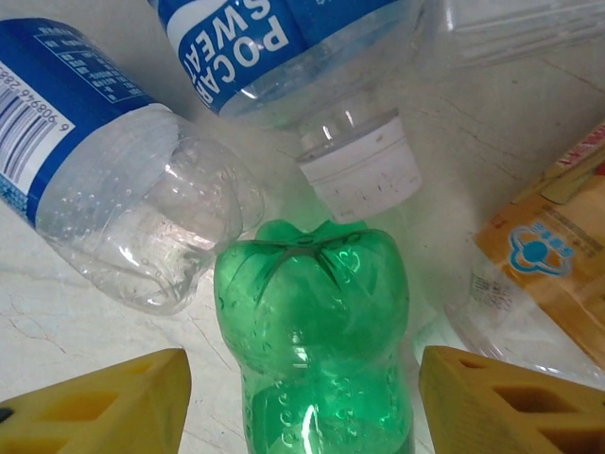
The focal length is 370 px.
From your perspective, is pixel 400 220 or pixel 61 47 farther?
pixel 400 220

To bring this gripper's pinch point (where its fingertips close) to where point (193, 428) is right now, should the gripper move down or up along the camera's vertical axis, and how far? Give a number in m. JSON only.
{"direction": "down", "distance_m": 0.068}

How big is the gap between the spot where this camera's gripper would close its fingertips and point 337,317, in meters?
0.017

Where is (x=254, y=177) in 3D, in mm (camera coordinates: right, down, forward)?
(-17, -20, 147)

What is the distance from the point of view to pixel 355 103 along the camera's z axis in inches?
3.62

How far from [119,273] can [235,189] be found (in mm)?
43

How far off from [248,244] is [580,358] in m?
0.094

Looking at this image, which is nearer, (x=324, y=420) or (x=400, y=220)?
(x=324, y=420)

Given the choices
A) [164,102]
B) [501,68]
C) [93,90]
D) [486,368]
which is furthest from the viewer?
[164,102]

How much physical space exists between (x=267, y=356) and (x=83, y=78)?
0.092 m

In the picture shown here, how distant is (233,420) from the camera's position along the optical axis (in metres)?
0.184

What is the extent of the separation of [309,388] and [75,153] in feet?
0.294

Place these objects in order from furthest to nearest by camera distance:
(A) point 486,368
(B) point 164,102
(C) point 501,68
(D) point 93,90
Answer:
(B) point 164,102 → (C) point 501,68 → (D) point 93,90 → (A) point 486,368

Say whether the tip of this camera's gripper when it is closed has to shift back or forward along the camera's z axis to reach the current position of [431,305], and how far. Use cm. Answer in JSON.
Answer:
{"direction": "forward", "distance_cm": 5.9}

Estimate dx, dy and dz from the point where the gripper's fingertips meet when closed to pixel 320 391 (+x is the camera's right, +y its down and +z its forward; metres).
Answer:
(0.005, 0.011, 0.013)

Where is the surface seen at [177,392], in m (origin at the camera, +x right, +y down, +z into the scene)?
(-0.028, 0.038, 0.084)

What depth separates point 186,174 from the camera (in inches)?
3.91

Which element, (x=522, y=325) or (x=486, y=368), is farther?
(x=522, y=325)

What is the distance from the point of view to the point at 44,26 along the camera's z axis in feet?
0.351

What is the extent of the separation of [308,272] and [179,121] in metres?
0.056

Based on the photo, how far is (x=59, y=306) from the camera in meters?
0.180

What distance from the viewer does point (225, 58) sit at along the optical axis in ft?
0.260

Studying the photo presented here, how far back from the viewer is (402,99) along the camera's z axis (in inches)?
5.18

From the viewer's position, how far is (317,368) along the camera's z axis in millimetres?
105

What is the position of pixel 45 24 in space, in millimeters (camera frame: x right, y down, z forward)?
(-74, -60, 108)

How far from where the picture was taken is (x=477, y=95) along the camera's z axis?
5.01 inches

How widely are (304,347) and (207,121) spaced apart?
93 millimetres
